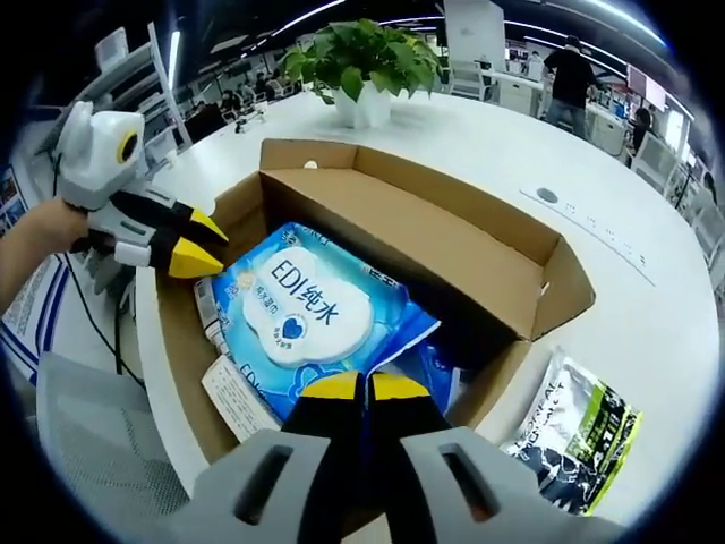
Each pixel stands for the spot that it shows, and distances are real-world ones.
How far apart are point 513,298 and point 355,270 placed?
10.3 cm

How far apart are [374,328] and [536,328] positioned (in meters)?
0.090

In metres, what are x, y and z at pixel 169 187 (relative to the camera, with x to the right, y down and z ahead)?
(-0.695, -0.288, 0.609)

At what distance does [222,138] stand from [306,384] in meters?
1.184

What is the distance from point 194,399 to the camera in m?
0.100

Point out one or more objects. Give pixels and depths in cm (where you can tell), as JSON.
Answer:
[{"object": "potted plant", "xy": [363, 67], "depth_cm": 36.9}, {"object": "flat white carton", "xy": [232, 396], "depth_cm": 11.3}, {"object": "cardboard shoe box", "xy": [545, 278]}, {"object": "black-and-green packet", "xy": [578, 424]}, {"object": "soft blue wipes pack", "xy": [301, 313], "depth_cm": 14.9}]

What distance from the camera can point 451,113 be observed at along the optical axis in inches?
22.20

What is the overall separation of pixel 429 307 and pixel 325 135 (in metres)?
0.552

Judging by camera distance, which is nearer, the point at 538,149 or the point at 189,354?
the point at 189,354

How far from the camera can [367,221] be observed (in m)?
0.165

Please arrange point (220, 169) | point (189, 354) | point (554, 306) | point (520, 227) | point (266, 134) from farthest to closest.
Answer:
point (266, 134) > point (220, 169) > point (520, 227) > point (189, 354) > point (554, 306)

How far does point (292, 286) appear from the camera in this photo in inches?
6.49

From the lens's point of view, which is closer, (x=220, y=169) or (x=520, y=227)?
(x=520, y=227)

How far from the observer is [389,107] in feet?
1.709

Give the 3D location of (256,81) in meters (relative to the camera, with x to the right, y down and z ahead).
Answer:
(-2.701, -4.731, 4.207)

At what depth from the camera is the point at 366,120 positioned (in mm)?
509

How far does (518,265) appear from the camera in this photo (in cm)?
17.3

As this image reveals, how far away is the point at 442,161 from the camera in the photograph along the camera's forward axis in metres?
0.369
